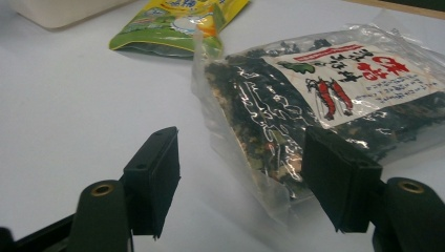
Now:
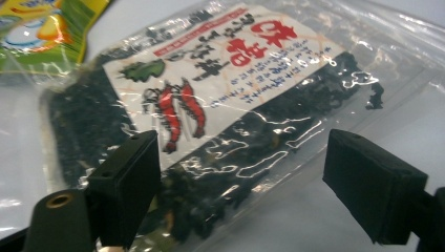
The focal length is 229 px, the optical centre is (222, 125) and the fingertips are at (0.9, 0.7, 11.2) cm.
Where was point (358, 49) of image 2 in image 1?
out of view
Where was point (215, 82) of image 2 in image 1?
[355, 85]
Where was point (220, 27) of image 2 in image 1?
[345, 53]
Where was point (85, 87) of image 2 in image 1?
[253, 67]
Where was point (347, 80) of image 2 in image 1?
out of view
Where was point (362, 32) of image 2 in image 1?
out of view
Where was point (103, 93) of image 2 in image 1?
[269, 74]
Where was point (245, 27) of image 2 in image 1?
[366, 57]
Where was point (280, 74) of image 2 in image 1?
[400, 91]
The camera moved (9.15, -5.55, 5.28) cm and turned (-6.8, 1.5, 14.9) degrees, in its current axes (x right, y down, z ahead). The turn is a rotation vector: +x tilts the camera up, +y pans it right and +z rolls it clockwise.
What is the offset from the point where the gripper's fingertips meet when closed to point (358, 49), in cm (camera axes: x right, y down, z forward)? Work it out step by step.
Match in image 1: out of view, so can't triangulate
Depth by eye: about 12.7 cm
Right of the camera = (x - centre x) * depth / focal length = (358 - 222) * 12.7 / 229 = 7.5 cm
Down from the camera = (y - centre y) * depth / focal length = (49 - 125) * 12.7 / 229 = -4.2 cm
Offset = (right, down, depth) - fingertips = (7.5, -4.2, 12.7) - (0.9, 0.7, 11.2) = (6.6, -4.9, 1.5) cm
Would the fingertips close on that exact spot? no
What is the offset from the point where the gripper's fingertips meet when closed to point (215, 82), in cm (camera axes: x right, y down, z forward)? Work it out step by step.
Match in image 1: (355, 85)
Lens distortion: small
Without the rotation = (355, 85) rotated by (6.8, -1.5, -14.9) degrees = (333, 24)
Parallax in x = 333 - 215 = 118 px
Pixels from centre = 333 - 222 = 111 px
Depth = (focal length * move right - pixels from centre * move ahead) / parallax = (229 * 9.15 - 111 * 5.28) / 118 = (2095.35 - 586.08) / 118 = 1509.27 / 118 = 12.8 cm
Right of the camera = (x - centre x) * depth / focal length = (215 - 222) * 12.8 / 229 = -0.4 cm
Down from the camera = (y - centre y) * depth / focal length = (82 - 125) * 12.8 / 229 = -2.4 cm
Offset = (right, down, depth) - fingertips = (-0.4, -2.4, 12.8) - (0.9, 0.7, 11.2) = (-1.3, -3.1, 1.6) cm
Would the fingertips close on that exact spot? no
